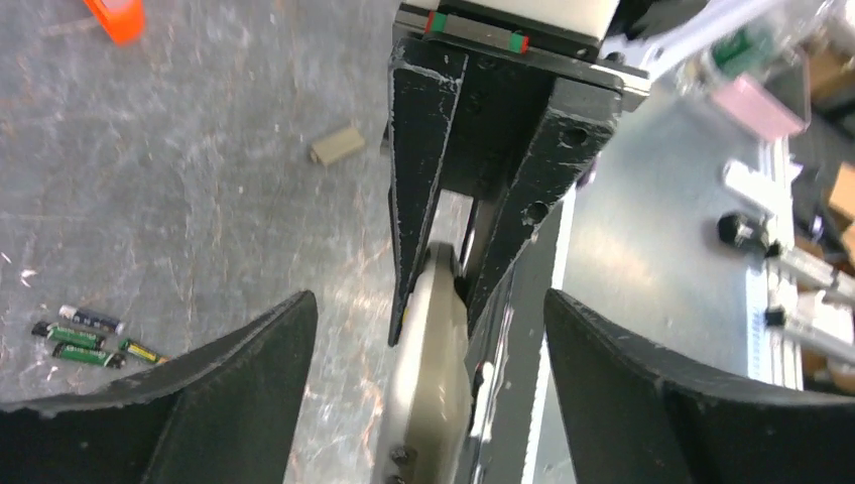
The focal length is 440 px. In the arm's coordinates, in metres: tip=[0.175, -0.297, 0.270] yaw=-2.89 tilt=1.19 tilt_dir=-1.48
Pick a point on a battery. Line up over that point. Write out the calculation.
Battery: pixel (48, 330)
Spot straight below the gripper: (428, 297)
Gap right in the image ≈ -0.189 m
Gap up in the image ≈ 0.002 m
Image right, in the arm's axes = (cos(yaw), sin(yaw)) = (cos(-2.89), sin(-2.89)) = (-0.969, -0.249)
Image up, in the arm's axes = (-sin(yaw), cos(yaw)) = (0.249, -0.969)
Move = gap right × image right + gap up × image up = -0.189 × (-0.969, -0.249) + 0.002 × (0.249, -0.969) = (0.184, 0.045) m
Target = tip + move = (0.175, -0.297) + (0.184, 0.045) = (0.359, -0.252) m
Distance to move = √(0.184² + 0.045²) = 0.189 m
Lined up to begin with (within 0.02 m)? 0.189 ≥ 0.02, so no
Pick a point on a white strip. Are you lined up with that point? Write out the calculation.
White strip: pixel (562, 246)
Spot straight below the gripper: (428, 297)
Gap right in the image ≈ 0.279 m
Gap up in the image ≈ 0.114 m
Image right, in the arm's axes = (cos(yaw), sin(yaw)) = (cos(-2.89), sin(-2.89)) = (-0.969, -0.249)
Image up, in the arm's axes = (-sin(yaw), cos(yaw)) = (0.249, -0.969)
Move = gap right × image right + gap up × image up = 0.279 × (-0.969, -0.249) + 0.114 × (0.249, -0.969) = (-0.242, -0.180) m
Target = tip + move = (0.175, -0.297) + (-0.242, -0.180) = (-0.067, -0.477) m
Distance to move = √((-0.242)² + (-0.180)²) = 0.302 m
Lined up (within 0.02 m)? 0.302 ≥ 0.02, so no
